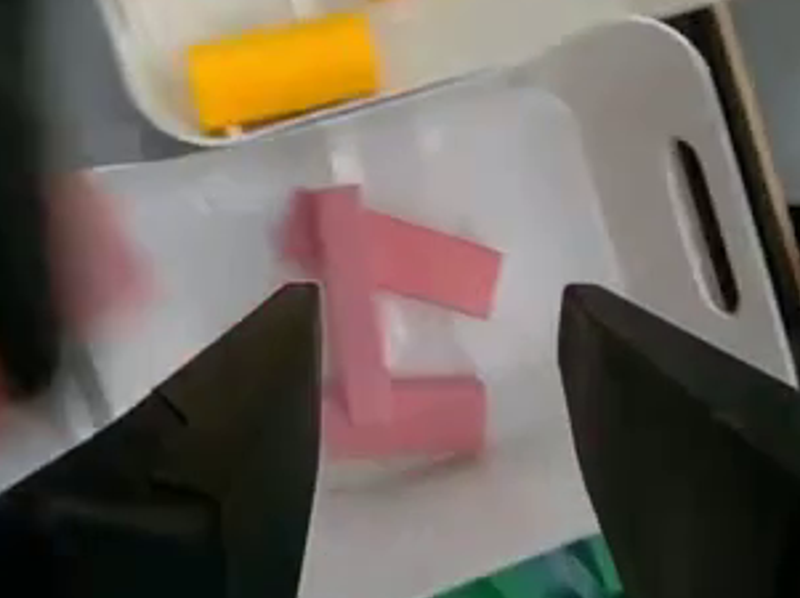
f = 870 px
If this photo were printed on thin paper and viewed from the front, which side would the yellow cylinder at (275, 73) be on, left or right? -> left
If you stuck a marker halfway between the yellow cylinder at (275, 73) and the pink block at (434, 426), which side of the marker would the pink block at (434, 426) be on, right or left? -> right
